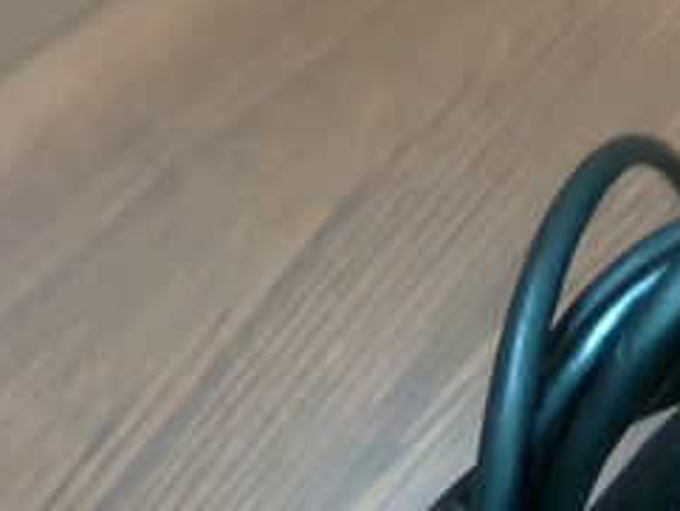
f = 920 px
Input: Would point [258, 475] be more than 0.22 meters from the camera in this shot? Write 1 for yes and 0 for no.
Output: 1
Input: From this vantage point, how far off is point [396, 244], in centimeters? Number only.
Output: 47.4
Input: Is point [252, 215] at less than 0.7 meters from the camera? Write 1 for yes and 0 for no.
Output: 1
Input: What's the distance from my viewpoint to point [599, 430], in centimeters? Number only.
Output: 8.4
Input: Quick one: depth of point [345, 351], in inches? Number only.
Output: 17.5
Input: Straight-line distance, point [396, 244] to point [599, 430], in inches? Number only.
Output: 15.4
